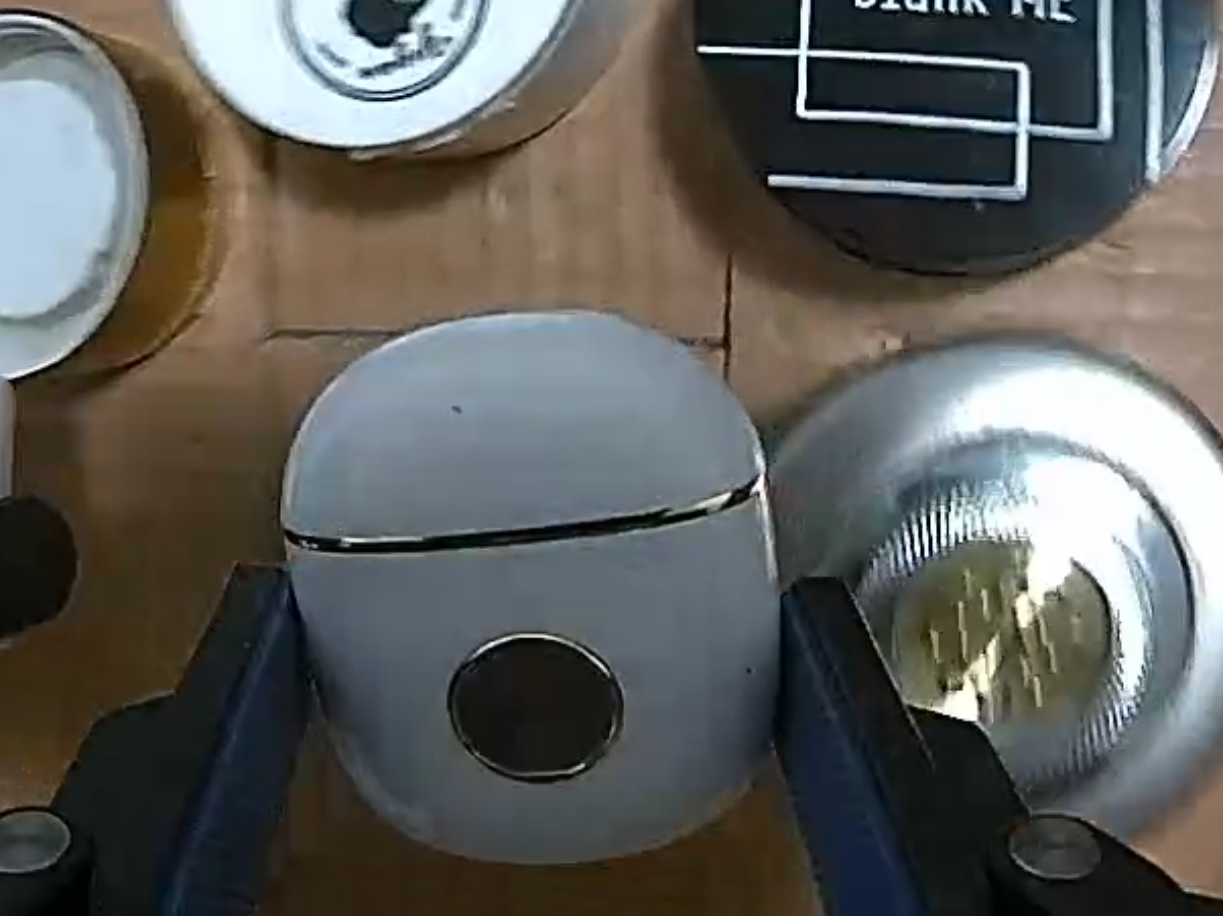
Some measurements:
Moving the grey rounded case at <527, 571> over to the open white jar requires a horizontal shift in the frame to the left.
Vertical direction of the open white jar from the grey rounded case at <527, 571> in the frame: up
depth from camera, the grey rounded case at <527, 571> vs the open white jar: closer
